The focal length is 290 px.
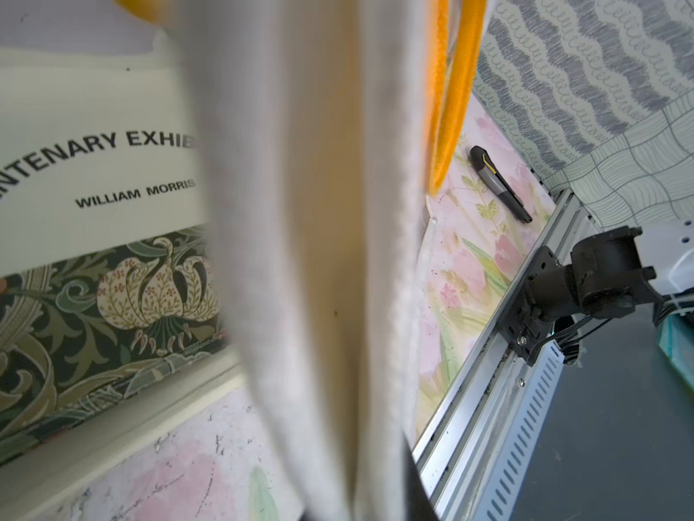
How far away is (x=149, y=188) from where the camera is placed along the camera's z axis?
0.257 m

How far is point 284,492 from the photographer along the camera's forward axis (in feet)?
0.804

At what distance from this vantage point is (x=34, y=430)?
183 millimetres

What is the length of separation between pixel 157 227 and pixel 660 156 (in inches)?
29.47

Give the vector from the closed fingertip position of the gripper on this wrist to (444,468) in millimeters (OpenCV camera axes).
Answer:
(95, 155, 208)

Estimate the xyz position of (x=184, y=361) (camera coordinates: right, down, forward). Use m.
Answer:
(-0.116, 0.068, 0.221)

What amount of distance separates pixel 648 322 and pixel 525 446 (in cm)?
44.0

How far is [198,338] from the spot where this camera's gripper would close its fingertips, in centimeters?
18.0

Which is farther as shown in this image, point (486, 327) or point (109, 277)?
point (486, 327)

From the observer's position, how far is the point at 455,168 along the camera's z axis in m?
0.461

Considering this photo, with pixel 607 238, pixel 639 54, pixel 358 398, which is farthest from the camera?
pixel 639 54

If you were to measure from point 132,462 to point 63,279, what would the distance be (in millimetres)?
127

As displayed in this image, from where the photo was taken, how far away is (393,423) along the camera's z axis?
0.074 m

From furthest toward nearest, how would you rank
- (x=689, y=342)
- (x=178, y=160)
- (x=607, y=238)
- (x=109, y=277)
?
(x=689, y=342) → (x=607, y=238) → (x=178, y=160) → (x=109, y=277)

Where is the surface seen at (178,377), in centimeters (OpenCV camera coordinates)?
(-11.9, 7.8, 22.0)

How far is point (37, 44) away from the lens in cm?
27.4

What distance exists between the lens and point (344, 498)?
62 millimetres

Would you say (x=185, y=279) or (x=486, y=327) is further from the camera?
(x=486, y=327)

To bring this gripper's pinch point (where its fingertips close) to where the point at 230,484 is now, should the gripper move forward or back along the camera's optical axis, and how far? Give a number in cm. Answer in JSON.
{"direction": "forward", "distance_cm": 13.8}

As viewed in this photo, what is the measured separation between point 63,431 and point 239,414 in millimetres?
103

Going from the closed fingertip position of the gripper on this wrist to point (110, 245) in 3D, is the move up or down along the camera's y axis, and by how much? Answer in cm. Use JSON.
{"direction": "up", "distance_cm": 5.9}

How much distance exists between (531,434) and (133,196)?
48.8 cm

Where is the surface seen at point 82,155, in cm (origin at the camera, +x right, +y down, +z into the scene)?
(-20.5, -7.7, 24.3)

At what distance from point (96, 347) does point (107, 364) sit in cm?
1.3

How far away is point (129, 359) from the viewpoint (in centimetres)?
21.2

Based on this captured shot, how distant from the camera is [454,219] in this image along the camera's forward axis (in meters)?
0.424

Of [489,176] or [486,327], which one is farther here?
[489,176]
